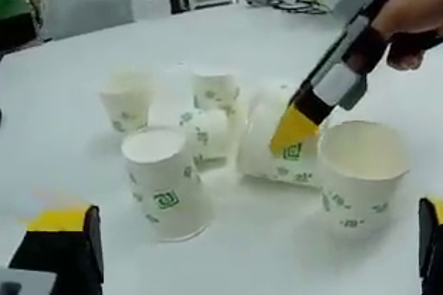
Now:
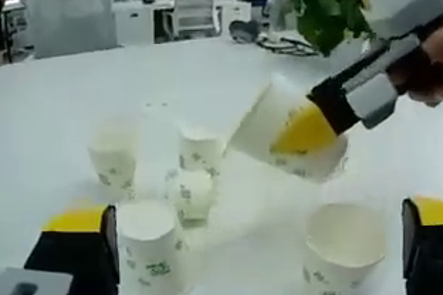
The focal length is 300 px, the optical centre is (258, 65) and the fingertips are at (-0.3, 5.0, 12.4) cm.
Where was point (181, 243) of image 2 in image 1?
[190, 169]
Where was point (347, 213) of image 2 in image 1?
[365, 128]
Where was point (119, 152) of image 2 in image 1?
[133, 94]
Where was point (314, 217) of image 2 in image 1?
[329, 132]
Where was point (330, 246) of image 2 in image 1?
[348, 160]
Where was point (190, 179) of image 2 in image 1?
[206, 120]
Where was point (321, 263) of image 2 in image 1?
[340, 182]
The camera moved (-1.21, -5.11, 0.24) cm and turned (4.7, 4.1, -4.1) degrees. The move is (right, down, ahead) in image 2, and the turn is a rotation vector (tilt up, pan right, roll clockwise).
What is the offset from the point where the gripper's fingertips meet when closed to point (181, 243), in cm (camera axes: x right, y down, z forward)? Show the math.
In image 1: (190, 169)
Lens distortion: too large to triangulate
Depth ~ 21.0 cm
Right of the camera ~ -6.4 cm
Down from the camera ~ 14.7 cm
Offset = (right, down, depth) - fingertips = (-6.4, 14.7, 21.0) - (-0.3, 5.0, 12.4) = (-6.1, 9.7, 8.6) cm
Is that point where the fingertips would close? no
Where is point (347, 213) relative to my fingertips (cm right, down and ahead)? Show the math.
In image 1: (365, 128)
Lens distortion: too large to triangulate
Depth ~ 22.5 cm
Right of the camera ~ 7.5 cm
Down from the camera ~ 12.6 cm
Offset = (right, down, depth) - fingertips = (7.5, 12.6, 22.5) - (-0.3, 5.0, 12.4) = (7.8, 7.6, 10.1) cm
Is that point where the fingertips would close? no
